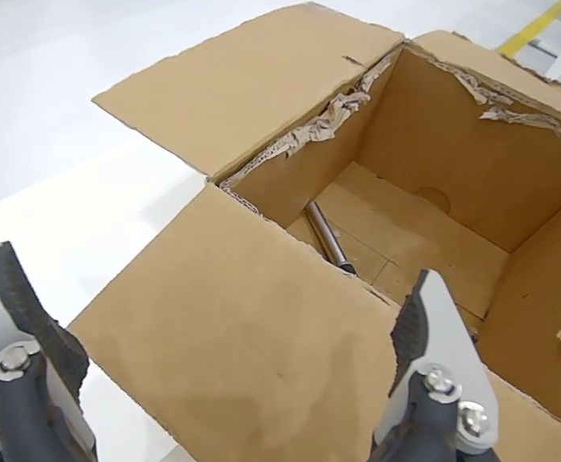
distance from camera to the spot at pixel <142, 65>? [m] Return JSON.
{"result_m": 1.758}
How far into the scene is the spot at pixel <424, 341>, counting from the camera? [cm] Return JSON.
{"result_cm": 9.7}
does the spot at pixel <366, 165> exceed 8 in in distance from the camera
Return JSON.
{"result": true}
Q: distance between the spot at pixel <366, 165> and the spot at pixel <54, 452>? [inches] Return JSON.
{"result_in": 19.9}
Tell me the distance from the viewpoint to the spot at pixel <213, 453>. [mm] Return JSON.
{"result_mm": 160}
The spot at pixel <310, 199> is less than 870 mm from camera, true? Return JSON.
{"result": true}
